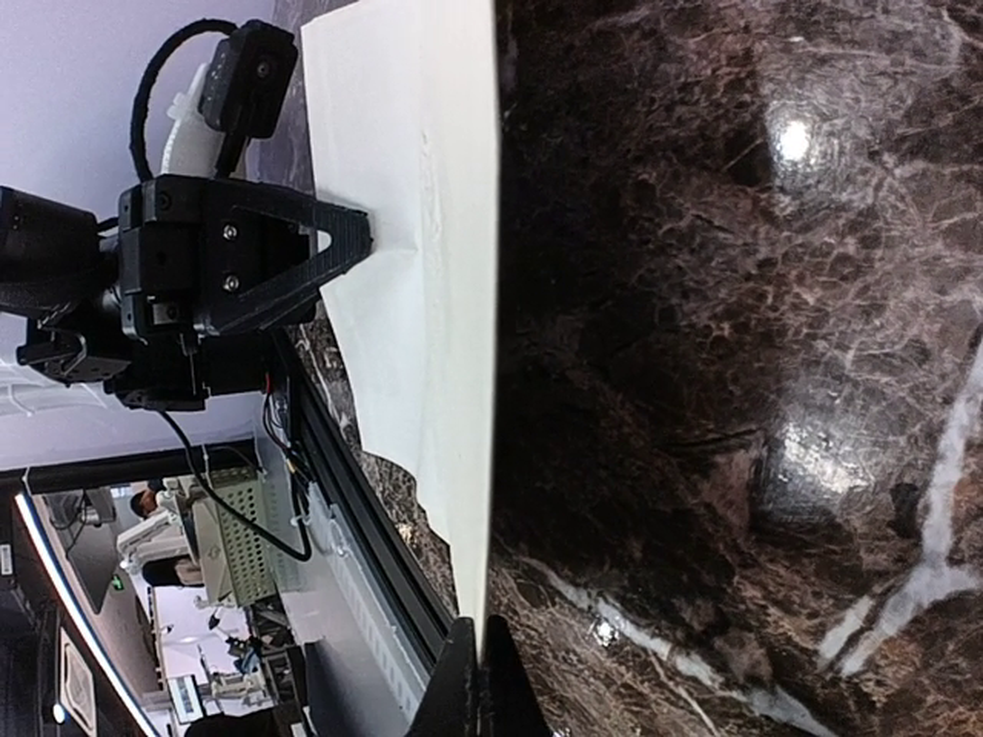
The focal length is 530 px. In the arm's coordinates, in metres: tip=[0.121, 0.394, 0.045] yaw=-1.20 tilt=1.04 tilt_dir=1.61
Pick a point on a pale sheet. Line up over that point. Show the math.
Pale sheet: at (397, 69)
Going straight down, the gripper lands at: (616, 579)
Gap right in the image ~ -0.076 m
Gap up in the image ~ 0.136 m
Image right, in the arm's axes = (cos(yaw), sin(yaw)) = (cos(-1.20), sin(-1.20)) = (0.362, -0.932)
Image up, in the arm's axes = (-sin(yaw), cos(yaw)) = (0.932, 0.362)
Move = gap right * image right + gap up * image up = -0.076 * (0.362, -0.932) + 0.136 * (0.932, 0.362) = (0.099, 0.120) m
New position = tip + move = (0.121, 0.394) + (0.099, 0.120) = (0.220, 0.514) m
Distance to move = sqrt(0.099**2 + 0.120**2) = 0.156 m
Already lined up (within 0.02 m)? 0.156 >= 0.02, so no
